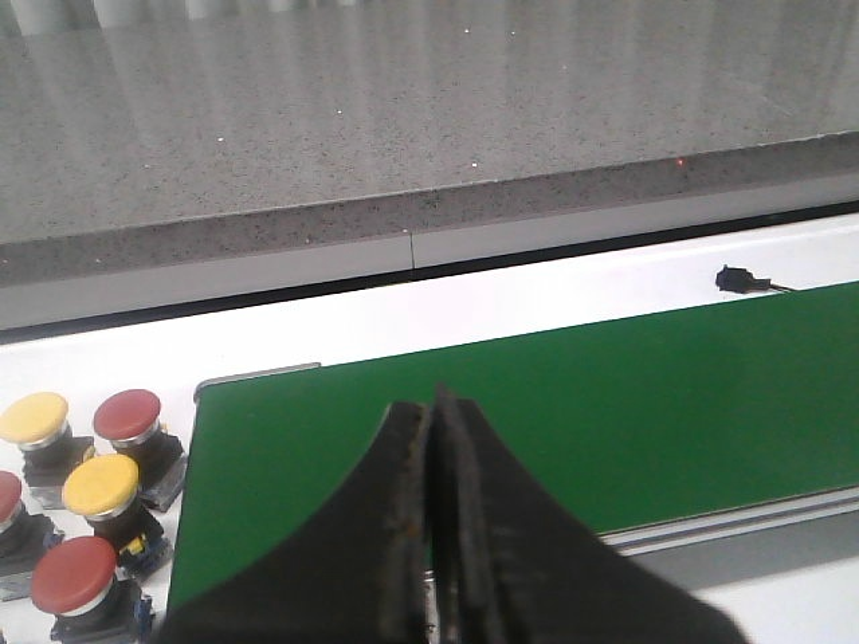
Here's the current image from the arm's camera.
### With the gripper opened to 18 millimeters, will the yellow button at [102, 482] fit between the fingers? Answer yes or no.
no

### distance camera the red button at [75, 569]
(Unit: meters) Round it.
The depth is 0.31 meters.

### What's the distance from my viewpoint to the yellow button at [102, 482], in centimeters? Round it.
The camera is 35 centimeters from the yellow button at [102, 482].

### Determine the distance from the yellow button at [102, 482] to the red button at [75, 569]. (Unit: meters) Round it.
I'd say 0.05 meters.

